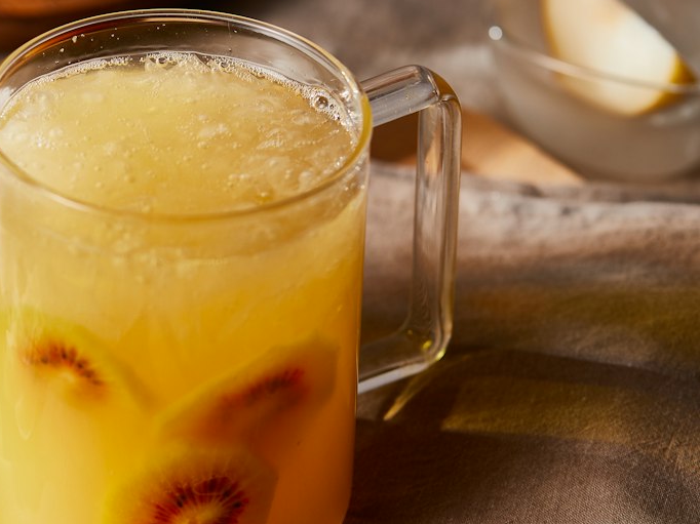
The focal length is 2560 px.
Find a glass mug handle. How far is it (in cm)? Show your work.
Position in the image: (427, 223)
Edges: (415, 373), (427, 70)
Apparent size = sqrt((427 - 415)^2 + (373 - 70)^2) = 303 px
Physical size: about 7.0 cm
Depth = focal length * physical size / apparent size = 2560 * 7.0 / 303 = 59.1 cm
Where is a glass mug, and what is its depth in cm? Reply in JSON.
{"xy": [189, 293], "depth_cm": 52.0}
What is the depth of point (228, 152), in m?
0.541
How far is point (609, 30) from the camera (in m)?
0.740
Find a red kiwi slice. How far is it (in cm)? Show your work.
Position in the image: (259, 396)
Edges: (171, 433), (335, 360)
Apparent size = sqrt((335 - 171)^2 + (433 - 360)^2) = 180 px
Physical size: about 3.8 cm
Depth = focal length * physical size / apparent size = 2560 * 3.8 / 180 = 54.0 cm
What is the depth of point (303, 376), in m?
0.541
